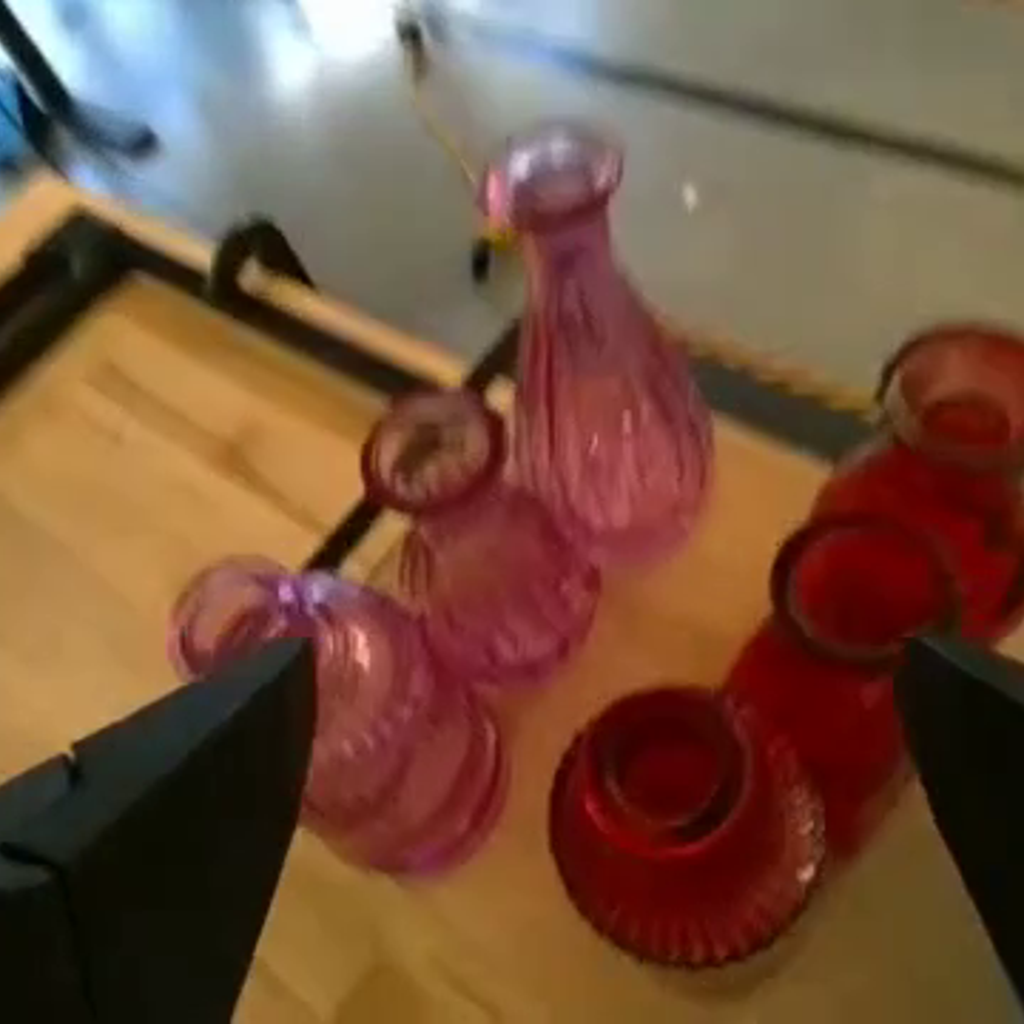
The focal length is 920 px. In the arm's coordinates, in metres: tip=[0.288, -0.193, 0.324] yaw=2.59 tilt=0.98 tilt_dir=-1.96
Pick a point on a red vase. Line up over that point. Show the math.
Red vase: pixel (977, 399)
Where the gripper would land: (669, 816)
Gap right in the picture ~ 0.080 m
Gap up in the picture ~ 0.100 m
Picture right, in the arm's axes = (cos(yaw), sin(yaw)) = (cos(2.59), sin(2.59)) = (-0.852, 0.524)
Picture up, in the arm's axes = (-sin(yaw), cos(yaw)) = (-0.524, -0.852)
Move = gap right * picture right + gap up * picture up = 0.080 * (-0.852, 0.524) + 0.100 * (-0.524, -0.852) = (-0.121, -0.043) m
Goal = tip + move = (0.288, -0.193) + (-0.121, -0.043) = (0.167, -0.236) m
Distance to move = sqrt((-0.121)**2 + (-0.043)**2) = 0.128 m
Lined up to begin with (within 0.02 m)? 0.128 >= 0.02, so no
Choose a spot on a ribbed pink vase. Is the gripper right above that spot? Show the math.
Ribbed pink vase: pixel (408, 766)
Where the gripper would land: (669, 816)
Gap right in the picture ~ -0.068 m
Gap up in the picture ~ 0.032 m
Picture right, in the arm's axes = (cos(yaw), sin(yaw)) = (cos(2.59), sin(2.59)) = (-0.852, 0.524)
Picture up, in the arm's axes = (-sin(yaw), cos(yaw)) = (-0.524, -0.852)
Move = gap right * picture right + gap up * picture up = -0.068 * (-0.852, 0.524) + 0.032 * (-0.524, -0.852) = (0.041, -0.063) m
Goal = tip + move = (0.288, -0.193) + (0.041, -0.063) = (0.329, -0.256) m
Distance to move = sqrt(0.041**2 + (-0.063)**2) = 0.075 m
Lined up (within 0.02 m)? 0.075 >= 0.02, so no
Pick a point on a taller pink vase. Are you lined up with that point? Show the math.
Taller pink vase: pixel (610, 413)
Where the gripper would land: (669, 816)
Gap right in the picture ~ -0.011 m
Gap up in the picture ~ 0.136 m
Picture right, in the arm's axes = (cos(yaw), sin(yaw)) = (cos(2.59), sin(2.59)) = (-0.852, 0.524)
Picture up, in the arm's axes = (-sin(yaw), cos(yaw)) = (-0.524, -0.852)
Move = gap right * picture right + gap up * picture up = -0.011 * (-0.852, 0.524) + 0.136 * (-0.524, -0.852) = (-0.062, -0.122) m
Goal = tip + move = (0.288, -0.193) + (-0.062, -0.122) = (0.226, -0.315) m
Distance to move = sqrt((-0.062)**2 + (-0.122)**2) = 0.137 m
Lined up (within 0.02 m)? 0.137 >= 0.02, so no
